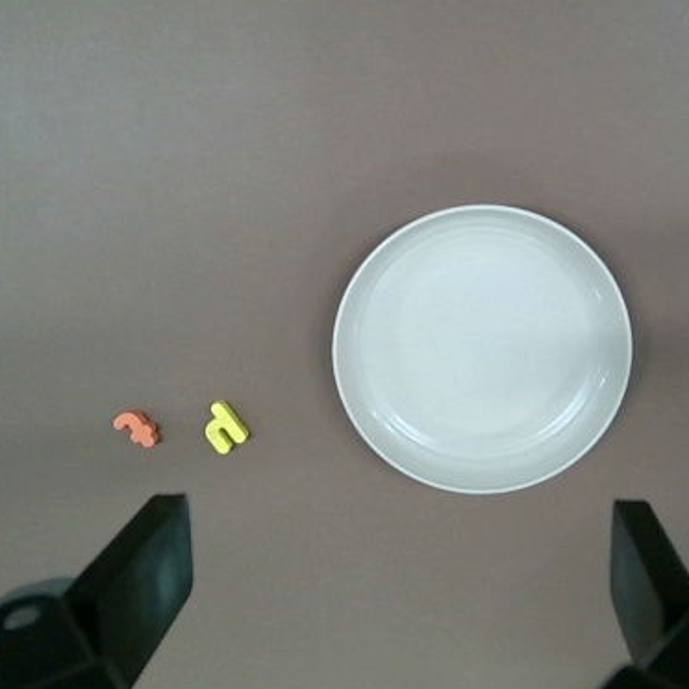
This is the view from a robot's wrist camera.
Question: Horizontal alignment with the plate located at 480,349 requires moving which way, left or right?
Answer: Right.

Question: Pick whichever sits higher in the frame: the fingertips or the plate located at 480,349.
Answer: The plate located at 480,349.

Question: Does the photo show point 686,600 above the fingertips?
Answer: No.

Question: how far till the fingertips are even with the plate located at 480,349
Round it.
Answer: 13in.

